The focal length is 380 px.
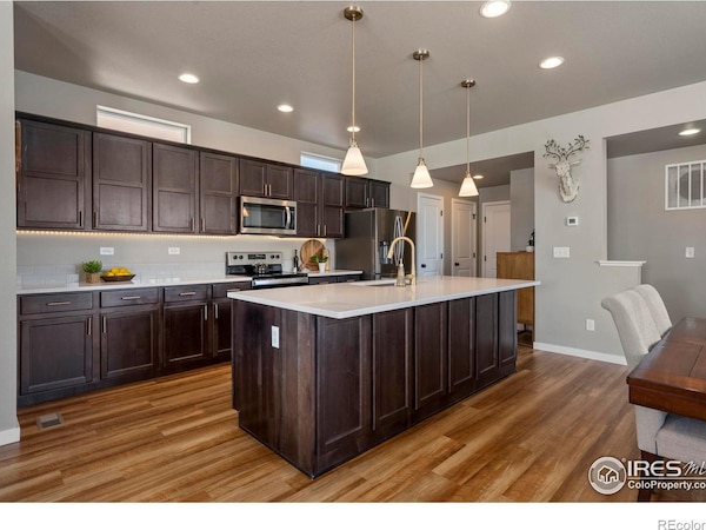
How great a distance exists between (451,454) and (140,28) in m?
3.40

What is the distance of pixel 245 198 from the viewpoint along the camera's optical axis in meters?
4.26

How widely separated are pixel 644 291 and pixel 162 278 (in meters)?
4.20

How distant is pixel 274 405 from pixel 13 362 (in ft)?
5.39

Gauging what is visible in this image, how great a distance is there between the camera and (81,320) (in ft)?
10.1

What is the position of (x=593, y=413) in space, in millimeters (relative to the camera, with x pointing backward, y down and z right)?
(-2707, 1068, 1726)

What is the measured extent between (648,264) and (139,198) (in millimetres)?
5968

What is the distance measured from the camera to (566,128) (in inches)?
166

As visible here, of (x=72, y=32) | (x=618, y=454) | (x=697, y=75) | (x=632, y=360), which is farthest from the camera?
(x=697, y=75)

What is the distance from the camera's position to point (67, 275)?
3483mm

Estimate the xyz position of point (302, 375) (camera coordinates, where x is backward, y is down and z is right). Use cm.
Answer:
(-198, 57, -26)

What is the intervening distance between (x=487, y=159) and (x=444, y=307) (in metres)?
2.98

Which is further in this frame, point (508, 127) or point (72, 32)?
point (508, 127)

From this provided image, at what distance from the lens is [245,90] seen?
143 inches

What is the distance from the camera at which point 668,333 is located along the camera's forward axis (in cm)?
208

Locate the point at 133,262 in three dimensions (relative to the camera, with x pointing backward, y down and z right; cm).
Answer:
(-387, -3, -222)

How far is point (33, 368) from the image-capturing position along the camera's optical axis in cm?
289

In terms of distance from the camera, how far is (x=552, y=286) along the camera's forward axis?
14.5 feet

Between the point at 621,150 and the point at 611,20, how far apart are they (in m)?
2.61

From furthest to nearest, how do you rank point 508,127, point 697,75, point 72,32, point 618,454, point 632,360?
point 508,127 > point 697,75 > point 72,32 > point 618,454 > point 632,360

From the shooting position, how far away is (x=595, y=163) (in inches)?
159

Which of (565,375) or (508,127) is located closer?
(565,375)

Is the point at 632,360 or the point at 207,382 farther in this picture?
the point at 207,382
